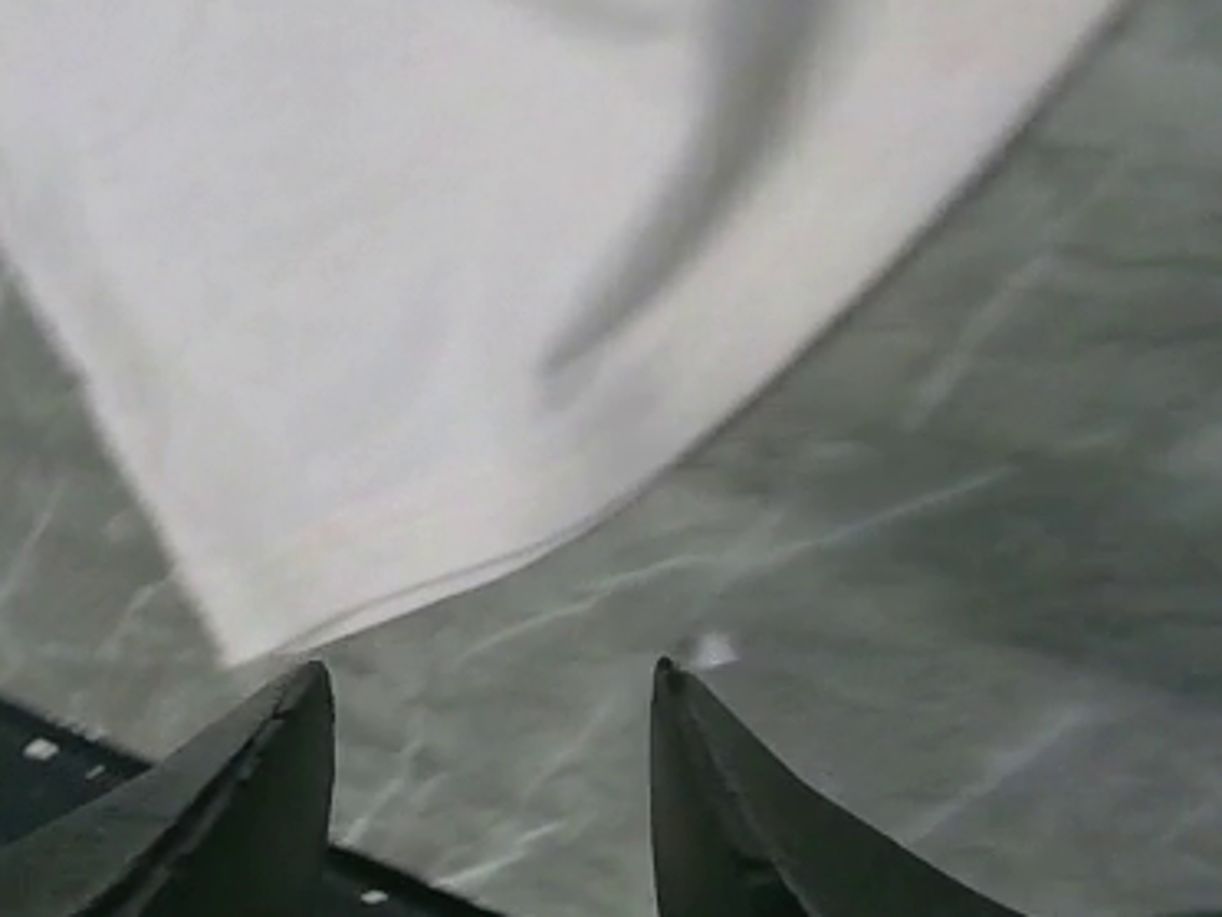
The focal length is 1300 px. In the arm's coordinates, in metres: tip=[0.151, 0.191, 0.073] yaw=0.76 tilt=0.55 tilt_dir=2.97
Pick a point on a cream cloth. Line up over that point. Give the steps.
Cream cloth: pixel (428, 123)
Spot straight below the gripper: (643, 494)
Offset right in the image ≈ -0.035 m
Offset up in the image ≈ 0.055 m
Image right, in the arm's axes = (cos(yaw), sin(yaw)) = (cos(0.76), sin(0.76)) = (0.725, 0.689)
Image up, in the arm's axes = (-sin(yaw), cos(yaw)) = (-0.689, 0.725)
Move = offset right · image right + offset up · image up = -0.035 · (0.725, 0.689) + 0.055 · (-0.689, 0.725) = (-0.063, 0.016) m
Goal = tip + move = (0.151, 0.191) + (-0.063, 0.016) = (0.088, 0.207) m
Distance to move = √((-0.063)² + 0.016²) = 0.065 m
Already lined up (within 0.02 m)? 0.065 ≥ 0.02, so no
